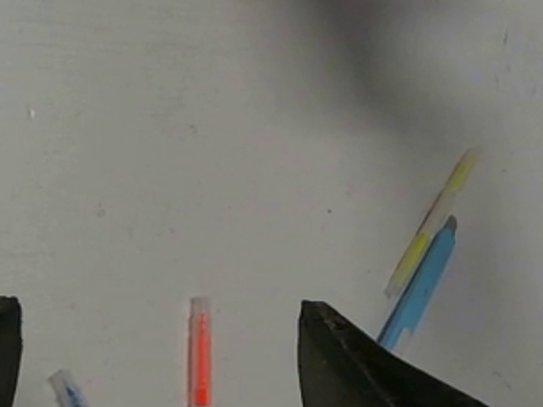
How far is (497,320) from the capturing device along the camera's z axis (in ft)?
1.886

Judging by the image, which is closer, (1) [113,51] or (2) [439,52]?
(1) [113,51]

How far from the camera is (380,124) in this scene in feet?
1.558

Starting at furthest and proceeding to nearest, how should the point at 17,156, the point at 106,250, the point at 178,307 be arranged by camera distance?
the point at 178,307 > the point at 106,250 > the point at 17,156

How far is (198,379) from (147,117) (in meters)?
0.132

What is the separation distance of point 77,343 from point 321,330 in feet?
0.661

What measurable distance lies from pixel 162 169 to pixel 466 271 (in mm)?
291

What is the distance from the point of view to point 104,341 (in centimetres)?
31.1

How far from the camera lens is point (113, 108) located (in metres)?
0.323

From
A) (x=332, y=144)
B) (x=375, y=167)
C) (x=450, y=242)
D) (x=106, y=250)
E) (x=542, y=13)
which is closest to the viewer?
(x=106, y=250)

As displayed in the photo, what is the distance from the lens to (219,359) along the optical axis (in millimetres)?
361

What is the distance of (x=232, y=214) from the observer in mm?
374

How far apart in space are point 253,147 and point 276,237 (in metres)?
0.052

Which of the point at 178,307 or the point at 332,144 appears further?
the point at 332,144

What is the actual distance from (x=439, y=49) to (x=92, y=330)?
0.347 m

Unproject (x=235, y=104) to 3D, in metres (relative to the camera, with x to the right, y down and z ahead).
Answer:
(-0.020, -0.053, 0.381)

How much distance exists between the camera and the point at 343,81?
1.476ft

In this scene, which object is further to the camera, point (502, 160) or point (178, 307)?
point (502, 160)

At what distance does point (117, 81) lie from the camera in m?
0.326

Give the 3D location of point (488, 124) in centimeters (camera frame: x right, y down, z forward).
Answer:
(16.8, -6.1, 58.1)

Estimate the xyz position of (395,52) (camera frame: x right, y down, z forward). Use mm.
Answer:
(82, -101, 492)

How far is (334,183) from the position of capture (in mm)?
437

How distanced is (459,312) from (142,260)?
29.0 centimetres
